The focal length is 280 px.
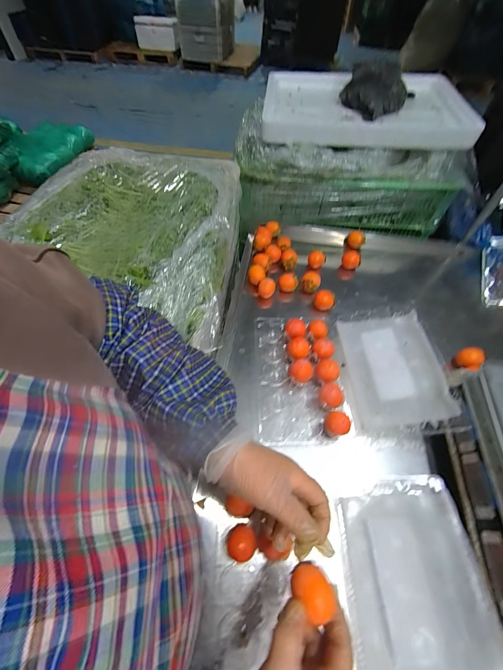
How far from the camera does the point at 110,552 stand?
0.16 m

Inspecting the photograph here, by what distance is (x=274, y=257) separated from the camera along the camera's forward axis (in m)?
0.68

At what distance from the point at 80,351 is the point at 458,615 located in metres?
0.49

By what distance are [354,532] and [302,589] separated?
7.08 inches

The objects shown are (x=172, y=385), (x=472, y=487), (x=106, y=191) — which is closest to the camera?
(x=172, y=385)

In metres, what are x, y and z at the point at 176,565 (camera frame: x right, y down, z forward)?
(-0.061, 0.187, 0.231)

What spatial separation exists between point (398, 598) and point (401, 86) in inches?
42.27

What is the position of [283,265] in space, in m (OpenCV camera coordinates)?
(0.076, -0.166, 0.675)

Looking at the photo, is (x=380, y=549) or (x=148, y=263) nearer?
(x=380, y=549)

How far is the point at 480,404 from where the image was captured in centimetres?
41.4

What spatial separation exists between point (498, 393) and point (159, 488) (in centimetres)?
46.1

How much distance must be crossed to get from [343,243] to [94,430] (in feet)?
2.52

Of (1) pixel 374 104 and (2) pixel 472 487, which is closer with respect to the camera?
(2) pixel 472 487

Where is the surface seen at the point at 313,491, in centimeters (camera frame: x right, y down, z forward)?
(6.4, 16.0, 29.2)

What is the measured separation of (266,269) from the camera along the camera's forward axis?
0.66m

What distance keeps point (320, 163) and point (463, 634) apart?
81.8 cm

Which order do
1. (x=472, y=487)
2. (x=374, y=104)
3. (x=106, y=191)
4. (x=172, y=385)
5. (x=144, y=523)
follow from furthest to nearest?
(x=374, y=104)
(x=106, y=191)
(x=472, y=487)
(x=172, y=385)
(x=144, y=523)

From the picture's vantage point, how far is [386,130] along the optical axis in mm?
675

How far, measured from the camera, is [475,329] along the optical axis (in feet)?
1.98

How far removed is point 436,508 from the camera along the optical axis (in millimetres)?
375

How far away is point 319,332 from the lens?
0.54m

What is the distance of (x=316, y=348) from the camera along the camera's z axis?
1.686 ft

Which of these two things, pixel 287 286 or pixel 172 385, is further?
pixel 287 286
